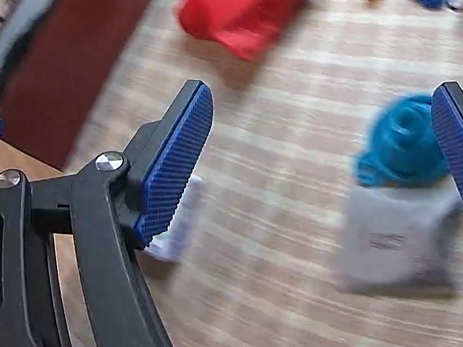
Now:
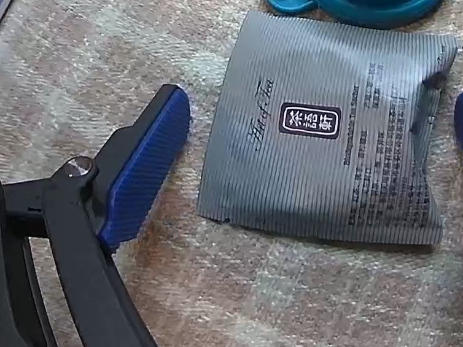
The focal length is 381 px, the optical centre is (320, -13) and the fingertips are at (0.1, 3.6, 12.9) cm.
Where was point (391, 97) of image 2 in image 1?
[428, 227]
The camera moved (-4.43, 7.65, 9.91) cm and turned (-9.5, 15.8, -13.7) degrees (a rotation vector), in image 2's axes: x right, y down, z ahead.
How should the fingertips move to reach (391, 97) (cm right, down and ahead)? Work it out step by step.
Same point in image 1: (428, 227)
Lens distortion: too large to triangulate
Depth by eye ≈ 10.5 cm
Right of the camera ≈ 2.1 cm
Down from the camera ≈ 3.2 cm
From the fingertips = (right, down, depth) − fingertips = (2.1, 3.2, 10.5) − (0.1, 3.6, 12.9) = (2.0, -0.4, -2.4) cm
Would the fingertips close on that exact spot? maybe
